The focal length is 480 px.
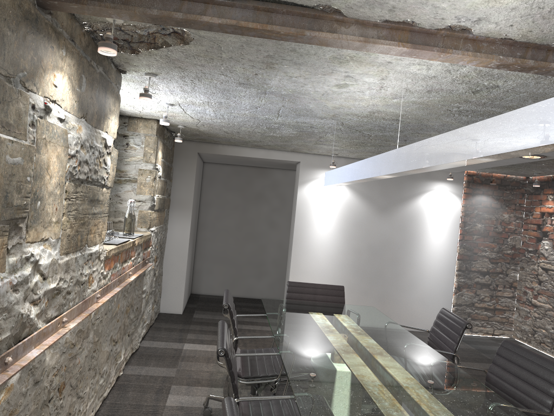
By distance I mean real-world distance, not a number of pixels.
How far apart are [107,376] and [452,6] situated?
9.88ft

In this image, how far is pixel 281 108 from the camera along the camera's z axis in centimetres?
353

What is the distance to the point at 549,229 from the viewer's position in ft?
14.9

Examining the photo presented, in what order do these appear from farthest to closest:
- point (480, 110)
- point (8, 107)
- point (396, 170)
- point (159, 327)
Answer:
1. point (159, 327)
2. point (480, 110)
3. point (396, 170)
4. point (8, 107)

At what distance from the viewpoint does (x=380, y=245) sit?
244 inches

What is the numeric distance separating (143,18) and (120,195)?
3.00 meters

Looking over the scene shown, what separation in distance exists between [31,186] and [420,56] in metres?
1.55

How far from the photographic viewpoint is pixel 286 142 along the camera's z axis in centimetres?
531

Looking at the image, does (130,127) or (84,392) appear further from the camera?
(130,127)

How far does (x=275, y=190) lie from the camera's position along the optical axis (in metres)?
7.42

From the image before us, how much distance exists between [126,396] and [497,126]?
3052 millimetres

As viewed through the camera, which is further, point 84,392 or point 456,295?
point 456,295

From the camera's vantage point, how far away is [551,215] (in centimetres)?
453

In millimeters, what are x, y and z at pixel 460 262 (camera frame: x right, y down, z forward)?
(2362, 706, 6171)

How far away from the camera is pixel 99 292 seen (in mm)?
2769

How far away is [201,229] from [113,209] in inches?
112

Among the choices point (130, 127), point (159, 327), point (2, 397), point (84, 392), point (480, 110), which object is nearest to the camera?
point (2, 397)

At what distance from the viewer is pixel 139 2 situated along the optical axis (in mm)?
1740

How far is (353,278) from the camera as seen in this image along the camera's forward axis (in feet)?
20.2

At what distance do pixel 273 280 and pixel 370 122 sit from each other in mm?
4177

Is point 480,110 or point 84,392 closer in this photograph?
point 84,392

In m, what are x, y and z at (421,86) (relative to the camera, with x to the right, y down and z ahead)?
(0.78, -0.66, 2.61)

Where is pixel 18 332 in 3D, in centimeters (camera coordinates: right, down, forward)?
(-94, 45, 175)
